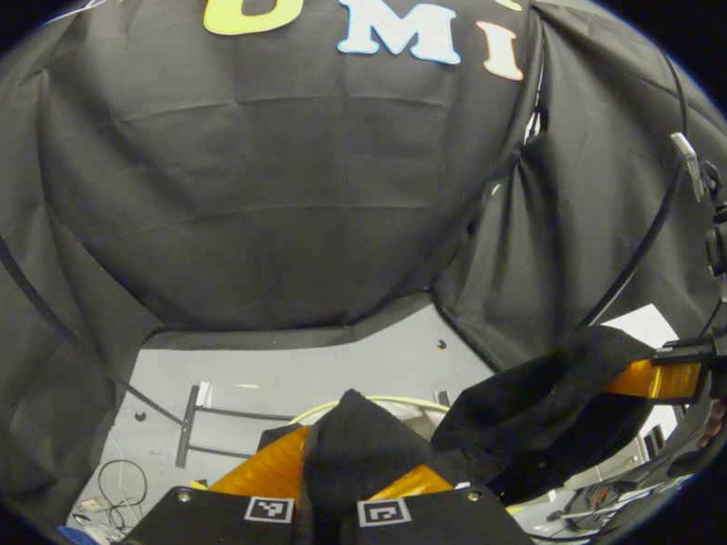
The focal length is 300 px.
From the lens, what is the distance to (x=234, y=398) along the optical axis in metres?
0.472

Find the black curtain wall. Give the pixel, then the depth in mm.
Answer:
[299,177], 449 mm

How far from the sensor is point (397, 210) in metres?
0.533

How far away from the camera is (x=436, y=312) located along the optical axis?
27.69 inches

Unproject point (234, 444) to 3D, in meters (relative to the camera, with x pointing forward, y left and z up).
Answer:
(0.389, 0.214, -0.337)

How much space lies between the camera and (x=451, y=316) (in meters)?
0.665

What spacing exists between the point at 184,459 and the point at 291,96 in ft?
2.303

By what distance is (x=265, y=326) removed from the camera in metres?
0.656

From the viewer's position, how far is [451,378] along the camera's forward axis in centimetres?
54.7

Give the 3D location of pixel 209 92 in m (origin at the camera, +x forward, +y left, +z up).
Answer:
(0.309, 0.213, 0.305)

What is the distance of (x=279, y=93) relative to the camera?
1.123 ft

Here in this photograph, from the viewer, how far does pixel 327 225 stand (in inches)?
20.59

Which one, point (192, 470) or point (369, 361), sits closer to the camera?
point (192, 470)

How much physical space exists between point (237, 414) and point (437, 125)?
676mm

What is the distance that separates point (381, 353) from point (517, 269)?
0.361 metres

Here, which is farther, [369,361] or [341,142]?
[369,361]

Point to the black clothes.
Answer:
[528,408]

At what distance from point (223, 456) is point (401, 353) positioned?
1.384 feet

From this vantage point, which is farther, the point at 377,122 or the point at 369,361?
the point at 369,361
